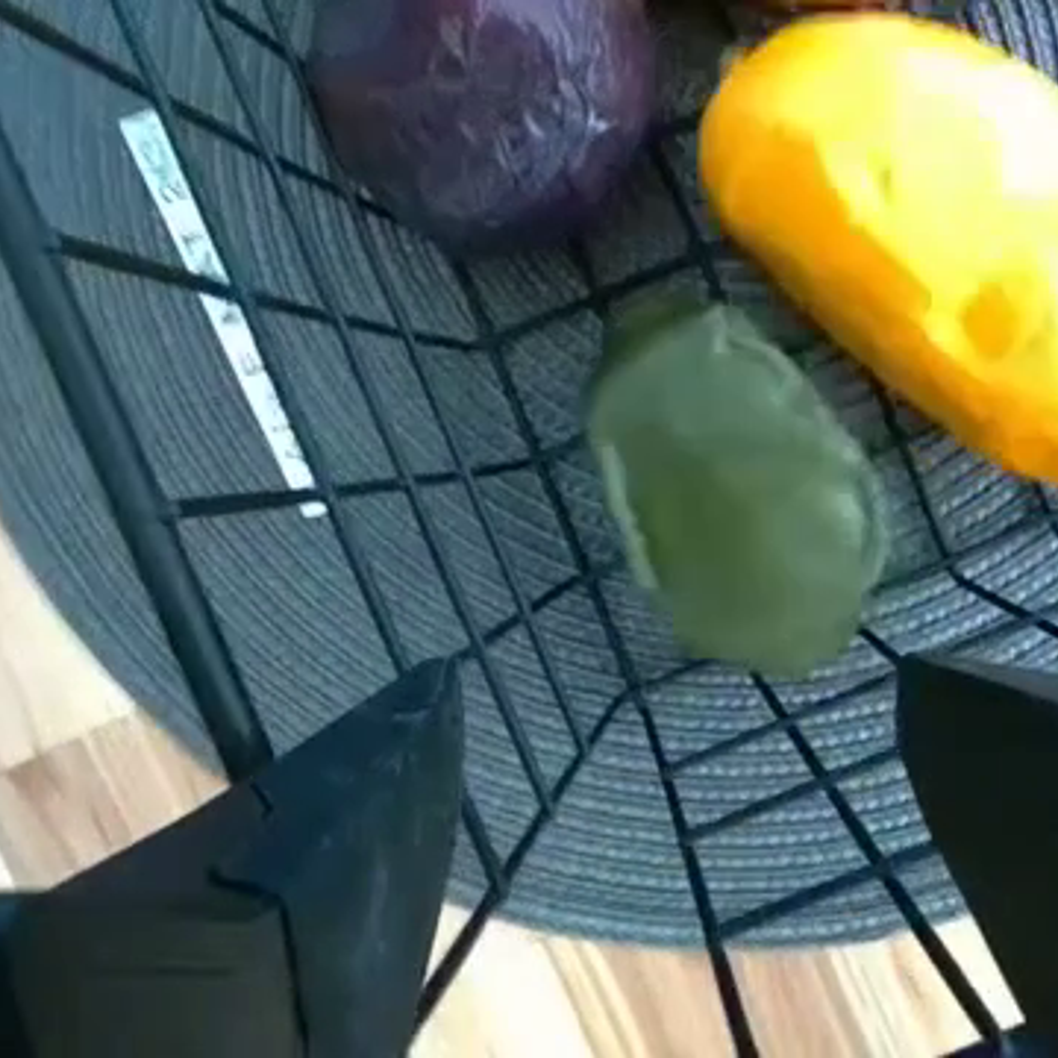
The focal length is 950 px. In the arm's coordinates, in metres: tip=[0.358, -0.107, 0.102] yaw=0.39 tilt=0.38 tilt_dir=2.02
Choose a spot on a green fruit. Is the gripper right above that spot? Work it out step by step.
Green fruit: at (742, 504)
Going straight down, the gripper lands at: (662, 636)
Offset right in the image ≈ 0.015 m
Offset up in the image ≈ 0.025 m
Image right, in the arm's axes = (cos(yaw), sin(yaw)) = (cos(0.39), sin(0.39)) = (0.925, 0.380)
Image up, in the arm's axes = (-sin(yaw), cos(yaw)) = (-0.380, 0.925)
Move = offset right × image right + offset up × image up = 0.015 × (0.925, 0.380) + 0.025 × (-0.380, 0.925) = (0.004, 0.029) m
Target = tip + move = (0.358, -0.107) + (0.004, 0.029) = (0.362, -0.078) m
Length of the move = √(0.004² + 0.029²) = 0.029 m
Lined up (within 0.02 m)? 0.029 ≥ 0.02, so no
